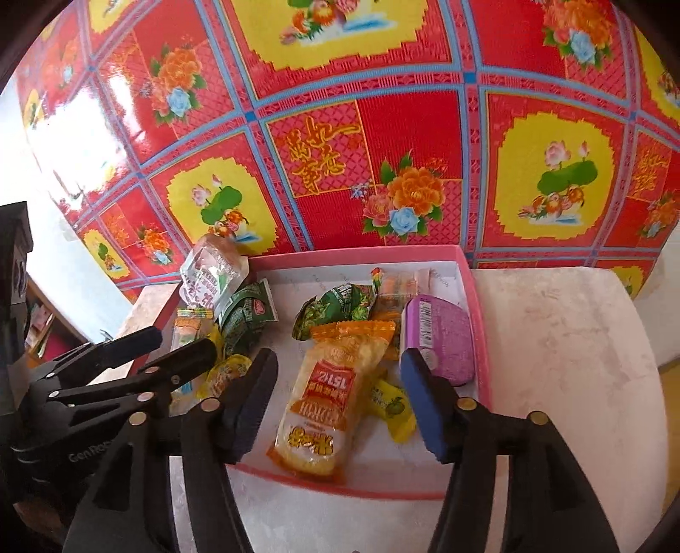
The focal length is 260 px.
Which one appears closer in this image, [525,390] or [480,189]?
[525,390]

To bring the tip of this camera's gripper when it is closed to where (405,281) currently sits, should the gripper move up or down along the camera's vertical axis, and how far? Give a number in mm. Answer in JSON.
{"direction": "up", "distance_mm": 39}

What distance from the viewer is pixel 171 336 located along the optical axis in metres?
0.229

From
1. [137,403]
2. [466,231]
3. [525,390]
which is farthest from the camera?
[466,231]

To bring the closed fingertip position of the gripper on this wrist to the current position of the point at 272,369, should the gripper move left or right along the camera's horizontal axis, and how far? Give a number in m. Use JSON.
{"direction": "left", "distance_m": 0.031}

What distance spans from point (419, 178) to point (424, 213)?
0.030 metres

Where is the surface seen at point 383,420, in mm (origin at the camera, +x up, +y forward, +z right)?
(-82, 141, 25)

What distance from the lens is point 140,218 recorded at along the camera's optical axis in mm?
234

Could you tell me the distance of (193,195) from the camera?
20.7 cm

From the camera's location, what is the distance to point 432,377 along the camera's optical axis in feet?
0.294

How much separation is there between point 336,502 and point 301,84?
0.255 metres

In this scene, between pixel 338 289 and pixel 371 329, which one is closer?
pixel 371 329

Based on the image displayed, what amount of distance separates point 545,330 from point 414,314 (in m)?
0.107

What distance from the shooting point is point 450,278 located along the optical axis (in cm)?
20.1

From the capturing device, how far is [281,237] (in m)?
0.231

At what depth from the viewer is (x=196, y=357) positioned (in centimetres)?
12.3

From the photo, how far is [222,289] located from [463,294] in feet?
0.635

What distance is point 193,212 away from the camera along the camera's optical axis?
8.77 inches

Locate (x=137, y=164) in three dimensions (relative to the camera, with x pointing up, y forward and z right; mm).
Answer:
(121, 181, -205)

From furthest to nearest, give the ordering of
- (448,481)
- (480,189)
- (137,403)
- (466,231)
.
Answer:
1. (466,231)
2. (480,189)
3. (448,481)
4. (137,403)

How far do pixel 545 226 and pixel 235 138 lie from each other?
0.257 meters

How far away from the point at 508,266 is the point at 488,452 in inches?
8.01

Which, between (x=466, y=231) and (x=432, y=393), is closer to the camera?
(x=432, y=393)

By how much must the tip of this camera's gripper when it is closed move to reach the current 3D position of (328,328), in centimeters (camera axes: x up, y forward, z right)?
(0.9, 3.4, -0.9)

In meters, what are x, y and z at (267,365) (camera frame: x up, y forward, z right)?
(-0.034, 0.104, -0.031)

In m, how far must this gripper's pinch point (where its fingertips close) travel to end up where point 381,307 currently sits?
0.061

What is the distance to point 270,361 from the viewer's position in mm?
108
